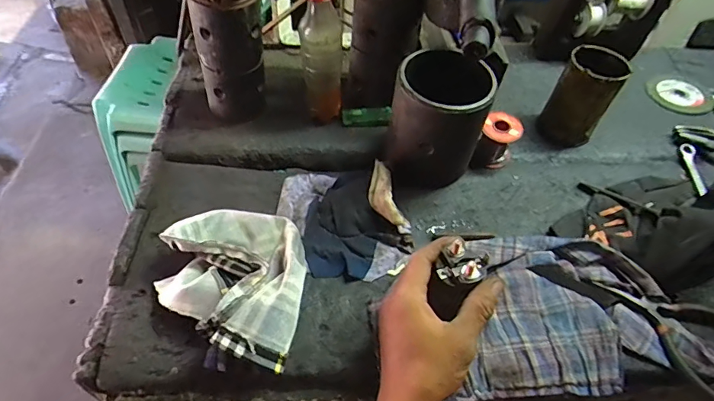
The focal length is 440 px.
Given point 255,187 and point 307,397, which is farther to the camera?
point 255,187

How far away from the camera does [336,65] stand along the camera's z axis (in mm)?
570

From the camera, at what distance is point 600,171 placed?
60.6cm

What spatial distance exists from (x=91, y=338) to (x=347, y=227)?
10.87 inches

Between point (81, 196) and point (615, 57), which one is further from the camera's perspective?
point (81, 196)

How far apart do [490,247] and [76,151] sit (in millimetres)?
1939

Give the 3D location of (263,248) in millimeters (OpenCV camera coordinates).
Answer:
(-97, 50, 454)

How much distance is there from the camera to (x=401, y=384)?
355mm

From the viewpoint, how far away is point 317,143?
611 mm

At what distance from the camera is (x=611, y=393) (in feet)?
1.392

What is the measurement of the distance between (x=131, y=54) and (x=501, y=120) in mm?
1109

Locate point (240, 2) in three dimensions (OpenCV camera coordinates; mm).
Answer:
(-127, -217, 480)

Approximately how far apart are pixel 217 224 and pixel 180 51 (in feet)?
1.274

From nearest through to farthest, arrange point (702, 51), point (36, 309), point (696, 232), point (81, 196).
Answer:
point (696, 232) → point (702, 51) → point (36, 309) → point (81, 196)

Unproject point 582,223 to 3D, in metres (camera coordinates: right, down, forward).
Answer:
(0.271, 0.028, 0.526)

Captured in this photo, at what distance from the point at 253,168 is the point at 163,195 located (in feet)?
0.401

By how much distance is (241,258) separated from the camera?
0.424 metres

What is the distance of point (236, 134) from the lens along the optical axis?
60.3 centimetres

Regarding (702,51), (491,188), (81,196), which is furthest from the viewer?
(81,196)

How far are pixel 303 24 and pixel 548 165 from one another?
376 mm

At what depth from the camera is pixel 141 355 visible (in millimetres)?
405

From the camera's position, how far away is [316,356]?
16.78 inches
